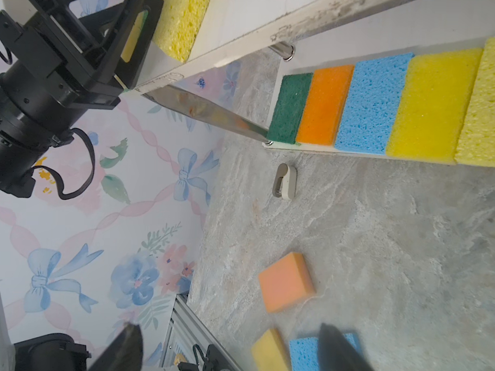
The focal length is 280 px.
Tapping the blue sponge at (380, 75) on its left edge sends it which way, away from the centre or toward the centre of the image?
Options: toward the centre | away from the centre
away from the centre
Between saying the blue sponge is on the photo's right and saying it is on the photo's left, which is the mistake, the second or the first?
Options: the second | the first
the second
